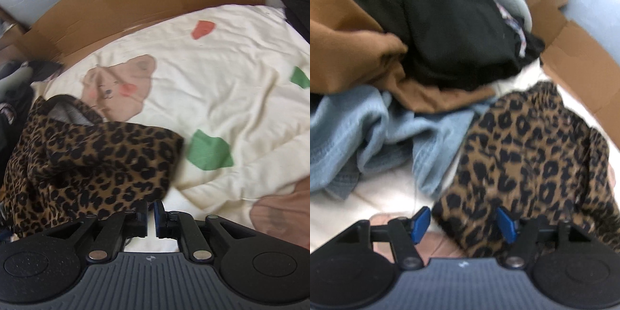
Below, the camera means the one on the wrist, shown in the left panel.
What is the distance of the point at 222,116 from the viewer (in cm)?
23.6

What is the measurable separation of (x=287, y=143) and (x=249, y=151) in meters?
0.055

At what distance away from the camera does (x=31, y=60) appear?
55.6 centimetres

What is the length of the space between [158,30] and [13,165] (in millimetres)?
490

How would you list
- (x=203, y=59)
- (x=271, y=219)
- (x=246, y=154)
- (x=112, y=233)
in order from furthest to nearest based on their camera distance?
(x=203, y=59)
(x=246, y=154)
(x=271, y=219)
(x=112, y=233)

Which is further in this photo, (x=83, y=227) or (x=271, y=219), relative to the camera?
(x=271, y=219)

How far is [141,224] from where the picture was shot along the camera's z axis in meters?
0.085

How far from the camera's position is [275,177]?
17.6 cm

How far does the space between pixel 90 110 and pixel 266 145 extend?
31.5cm

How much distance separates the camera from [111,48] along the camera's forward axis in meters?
0.417

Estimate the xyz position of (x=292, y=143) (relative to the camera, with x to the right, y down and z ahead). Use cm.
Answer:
(17.8, -1.7, 17.9)

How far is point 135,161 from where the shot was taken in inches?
8.91

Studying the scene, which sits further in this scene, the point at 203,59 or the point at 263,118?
the point at 203,59

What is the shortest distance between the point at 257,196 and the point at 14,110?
639 millimetres

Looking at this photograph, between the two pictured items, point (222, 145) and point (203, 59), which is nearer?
point (222, 145)

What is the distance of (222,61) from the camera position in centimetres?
26.8

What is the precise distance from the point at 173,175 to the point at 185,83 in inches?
6.26

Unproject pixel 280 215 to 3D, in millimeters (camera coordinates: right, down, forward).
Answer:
(146, 69, 159)

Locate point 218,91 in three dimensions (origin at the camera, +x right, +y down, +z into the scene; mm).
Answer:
(99, -99, 252)

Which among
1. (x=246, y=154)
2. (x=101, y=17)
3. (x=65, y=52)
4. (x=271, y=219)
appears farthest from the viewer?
(x=65, y=52)

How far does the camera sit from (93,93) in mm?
363

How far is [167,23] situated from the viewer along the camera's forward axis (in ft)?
1.204
